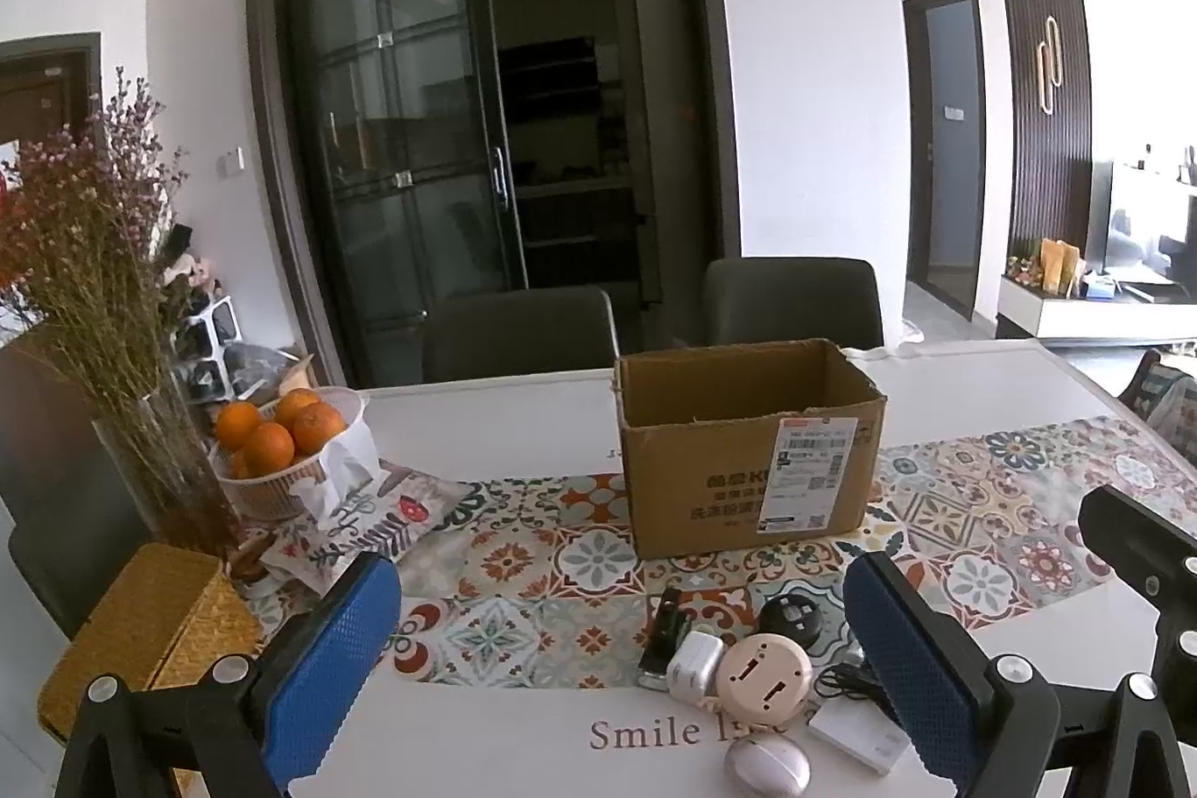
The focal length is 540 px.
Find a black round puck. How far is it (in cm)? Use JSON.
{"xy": [788, 617], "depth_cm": 39.8}
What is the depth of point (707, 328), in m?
1.070
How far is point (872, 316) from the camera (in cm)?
101.0
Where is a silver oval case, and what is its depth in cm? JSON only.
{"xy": [765, 769], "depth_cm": 28.5}
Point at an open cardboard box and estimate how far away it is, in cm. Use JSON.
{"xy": [745, 453], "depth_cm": 44.4}
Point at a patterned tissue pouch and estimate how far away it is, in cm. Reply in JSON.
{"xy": [366, 519], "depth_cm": 50.2}
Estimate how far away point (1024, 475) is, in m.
0.532
